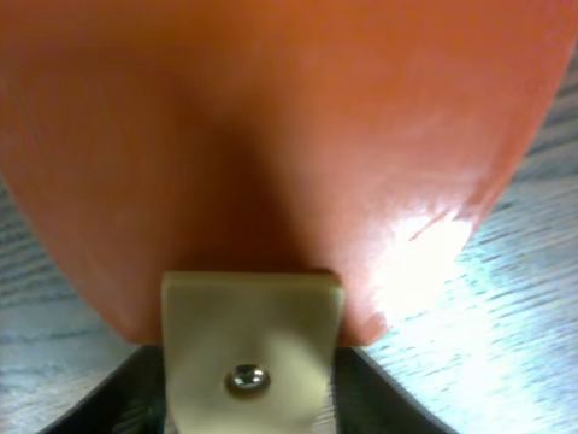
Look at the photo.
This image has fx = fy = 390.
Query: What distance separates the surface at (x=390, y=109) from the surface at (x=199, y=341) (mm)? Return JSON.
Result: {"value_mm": 59}
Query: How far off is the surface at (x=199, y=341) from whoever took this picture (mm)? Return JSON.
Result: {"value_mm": 75}
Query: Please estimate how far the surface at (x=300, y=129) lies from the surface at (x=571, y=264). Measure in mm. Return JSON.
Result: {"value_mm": 75}
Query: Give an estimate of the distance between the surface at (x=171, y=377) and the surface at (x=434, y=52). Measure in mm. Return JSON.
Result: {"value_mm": 81}
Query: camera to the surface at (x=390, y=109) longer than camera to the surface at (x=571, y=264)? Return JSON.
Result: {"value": false}
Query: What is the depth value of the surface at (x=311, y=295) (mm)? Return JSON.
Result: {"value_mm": 74}
